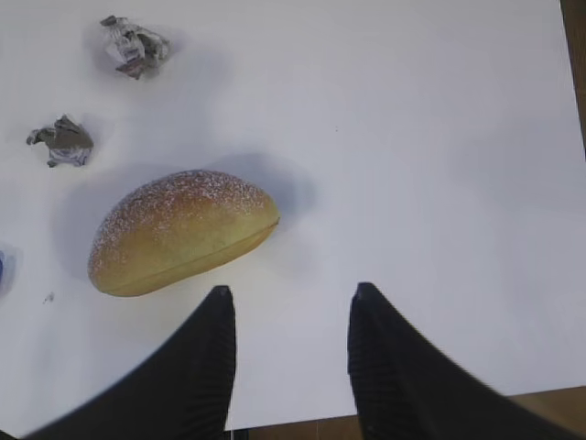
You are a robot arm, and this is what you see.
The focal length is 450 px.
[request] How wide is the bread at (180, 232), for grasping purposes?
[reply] That'd be about 0.059 meters.
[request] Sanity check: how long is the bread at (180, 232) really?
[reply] I'd guess 0.110 meters.
